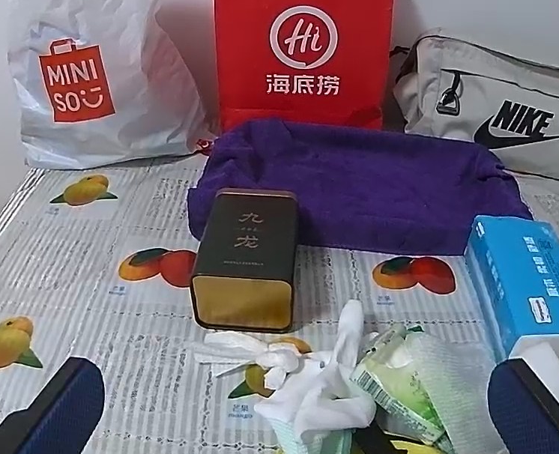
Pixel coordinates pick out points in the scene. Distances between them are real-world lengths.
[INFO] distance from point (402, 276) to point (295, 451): 24.1 cm.
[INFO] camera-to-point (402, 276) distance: 43.6 cm.
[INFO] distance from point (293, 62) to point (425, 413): 46.1 cm.
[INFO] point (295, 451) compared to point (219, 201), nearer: Point (295, 451).
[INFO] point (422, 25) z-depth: 67.0 cm.
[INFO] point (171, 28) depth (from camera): 64.9 cm.
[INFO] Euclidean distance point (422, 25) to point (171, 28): 39.9 cm.
